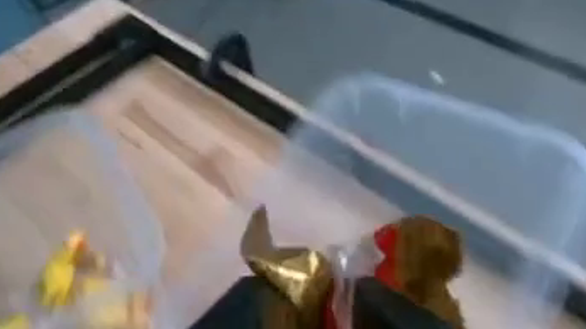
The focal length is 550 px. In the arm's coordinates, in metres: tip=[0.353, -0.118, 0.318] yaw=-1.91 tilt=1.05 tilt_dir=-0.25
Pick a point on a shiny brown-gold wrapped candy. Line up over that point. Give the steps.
Shiny brown-gold wrapped candy: at (293, 328)
Where the gripper would land: (315, 297)
Gap right in the picture: about -0.005 m
Gap up in the picture: about -0.008 m
Picture right, in the arm's axes = (cos(yaw), sin(yaw)) = (cos(-1.91), sin(-1.91)) = (-0.333, -0.943)
Picture up, in the arm's axes = (-sin(yaw), cos(yaw)) = (0.943, -0.333)
Move = gap right * picture right + gap up * picture up = -0.005 * (-0.333, -0.943) + (-0.008) * (0.943, -0.333) = (-0.006, 0.007) m
New position = tip + move = (0.353, -0.118) + (-0.006, 0.007) = (0.347, -0.111) m
Length of the move = sqrt((-0.006)^2 + 0.007^2) = 0.009 m
Lined up to begin with (within 0.02 m)? 0.009 < 0.02, so yes
